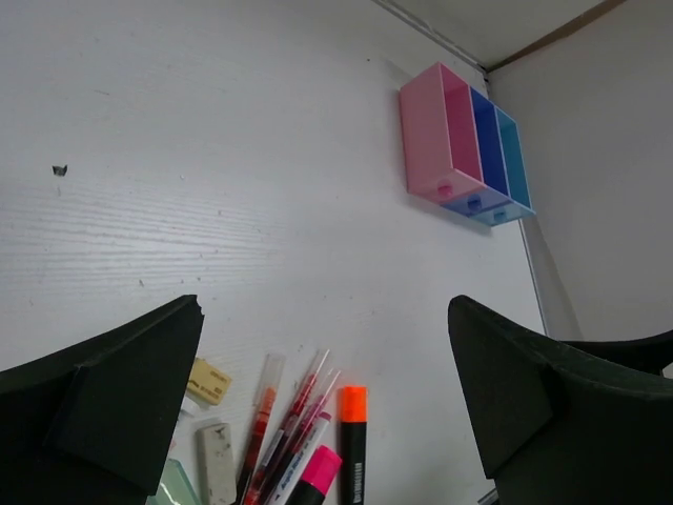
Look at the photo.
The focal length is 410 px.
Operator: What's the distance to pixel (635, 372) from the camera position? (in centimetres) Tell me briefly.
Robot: Around 7.7 cm.
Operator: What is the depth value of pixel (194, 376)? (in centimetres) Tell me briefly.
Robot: The depth is 29.1 cm.
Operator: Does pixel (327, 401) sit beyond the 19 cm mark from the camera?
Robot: Yes
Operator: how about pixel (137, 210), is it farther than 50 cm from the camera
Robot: No
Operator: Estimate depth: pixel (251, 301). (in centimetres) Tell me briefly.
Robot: The depth is 35.1 cm.
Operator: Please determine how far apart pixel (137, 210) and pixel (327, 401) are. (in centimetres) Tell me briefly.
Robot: 23.0 cm
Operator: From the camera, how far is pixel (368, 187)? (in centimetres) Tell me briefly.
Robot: 49.3 cm.
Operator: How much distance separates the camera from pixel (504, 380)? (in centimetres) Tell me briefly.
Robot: 10.0 cm.
